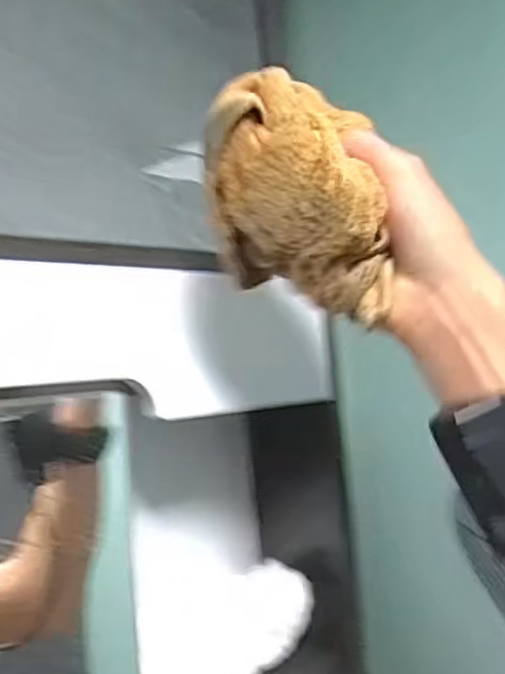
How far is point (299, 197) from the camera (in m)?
0.354
